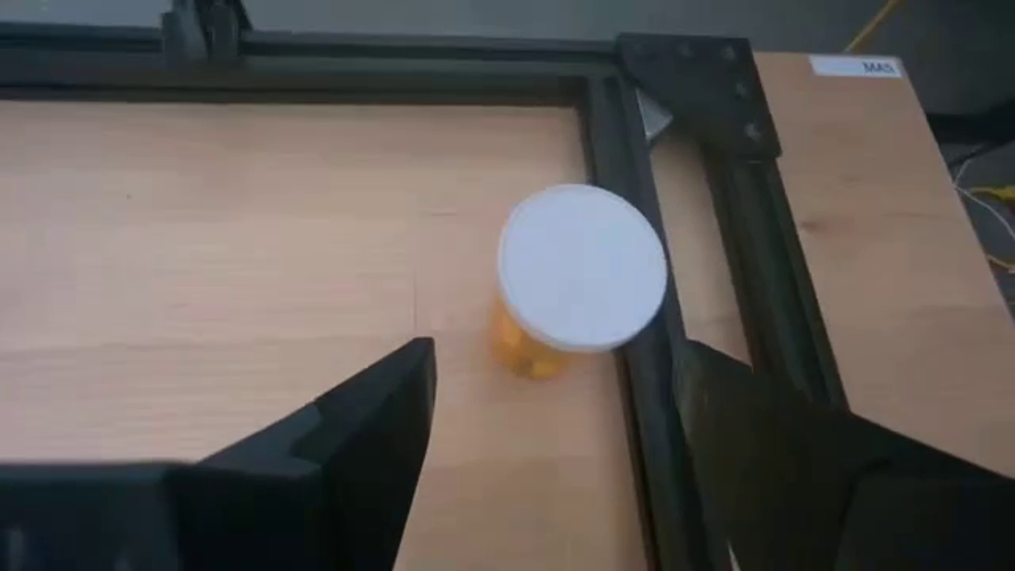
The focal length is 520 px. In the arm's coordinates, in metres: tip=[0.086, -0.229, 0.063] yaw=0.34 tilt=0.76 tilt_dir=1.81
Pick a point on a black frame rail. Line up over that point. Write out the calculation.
Black frame rail: pixel (655, 387)
Spot straight below the gripper: (513, 421)
Gap right in the image: about 0.048 m
Gap up in the image: about 0.010 m
Image right, in the arm's axes = (cos(yaw), sin(yaw)) = (cos(0.34), sin(0.34)) = (0.943, 0.333)
Image up, in the arm's axes = (-sin(yaw), cos(yaw)) = (-0.333, 0.943)
Move = gap right * image right + gap up * image up = 0.048 * (0.943, 0.333) + 0.010 * (-0.333, 0.943) = (0.042, 0.025) m
New position = tip + move = (0.086, -0.229) + (0.042, 0.025) = (0.128, -0.204) m
Distance to move = sqrt(0.042^2 + 0.025^2) = 0.049 m
Already lined up (within 0.02 m)? 0.049 >= 0.02, so no
